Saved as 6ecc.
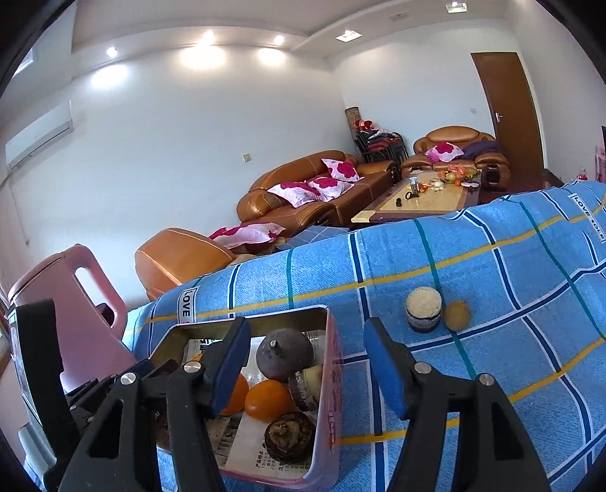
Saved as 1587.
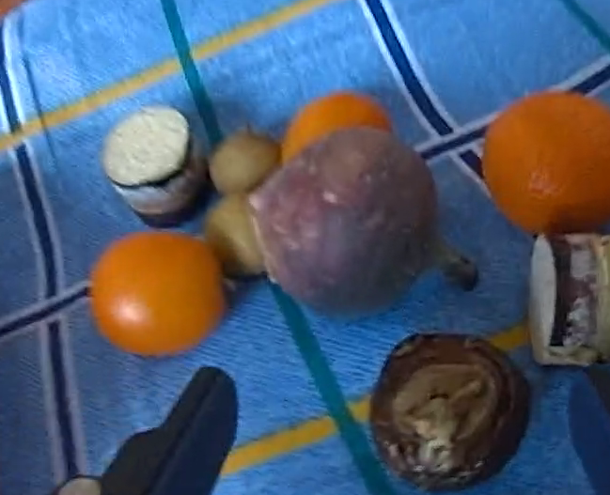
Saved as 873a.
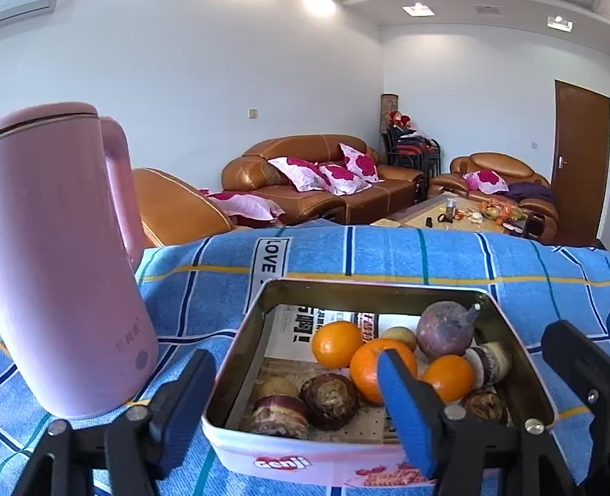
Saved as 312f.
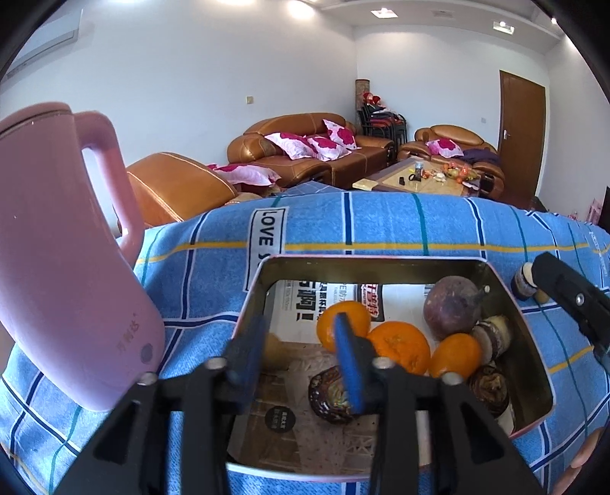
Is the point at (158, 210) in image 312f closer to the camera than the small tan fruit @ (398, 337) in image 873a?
No.

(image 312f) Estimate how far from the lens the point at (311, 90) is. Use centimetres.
260

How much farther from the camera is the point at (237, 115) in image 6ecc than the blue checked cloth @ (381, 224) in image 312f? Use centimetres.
206

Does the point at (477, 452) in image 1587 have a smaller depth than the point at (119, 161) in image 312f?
Yes.

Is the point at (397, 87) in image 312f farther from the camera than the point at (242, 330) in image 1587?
Yes.

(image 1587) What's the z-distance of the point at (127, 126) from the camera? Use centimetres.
19

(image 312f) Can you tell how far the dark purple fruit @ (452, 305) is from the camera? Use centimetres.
14

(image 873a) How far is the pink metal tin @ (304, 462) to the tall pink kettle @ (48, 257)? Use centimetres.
19

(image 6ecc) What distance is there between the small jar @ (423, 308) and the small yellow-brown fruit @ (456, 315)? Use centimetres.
3

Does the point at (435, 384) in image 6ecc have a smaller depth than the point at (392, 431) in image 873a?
Yes.

